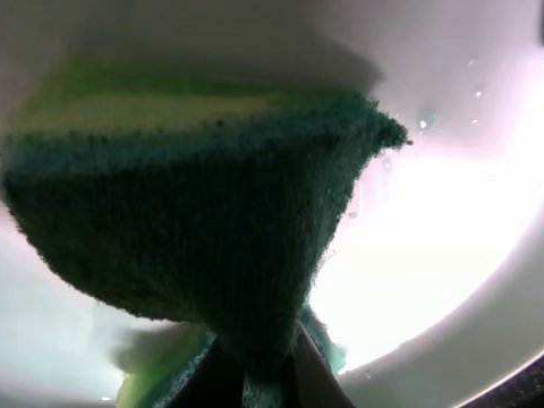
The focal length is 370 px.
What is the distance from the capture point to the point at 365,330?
0.121 m

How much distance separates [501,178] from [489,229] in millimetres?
17

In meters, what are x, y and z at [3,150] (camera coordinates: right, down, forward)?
(-0.052, -0.010, 0.069)

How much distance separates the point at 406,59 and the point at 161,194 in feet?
0.175

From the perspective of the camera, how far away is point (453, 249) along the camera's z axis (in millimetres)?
106

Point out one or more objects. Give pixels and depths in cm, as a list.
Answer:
- green-and-yellow sponge (204, 215): 7.2 cm

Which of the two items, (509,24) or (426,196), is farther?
(426,196)

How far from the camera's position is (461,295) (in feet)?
0.386

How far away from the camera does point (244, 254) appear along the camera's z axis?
72mm

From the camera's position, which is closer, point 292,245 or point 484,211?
point 292,245

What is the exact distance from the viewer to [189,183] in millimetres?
70

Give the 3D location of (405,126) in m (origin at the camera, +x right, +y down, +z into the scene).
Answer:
(0.029, -0.017, 0.080)

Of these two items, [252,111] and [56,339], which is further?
[56,339]

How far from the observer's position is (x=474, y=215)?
100mm

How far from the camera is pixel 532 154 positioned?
8.9 cm

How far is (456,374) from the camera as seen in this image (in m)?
0.139
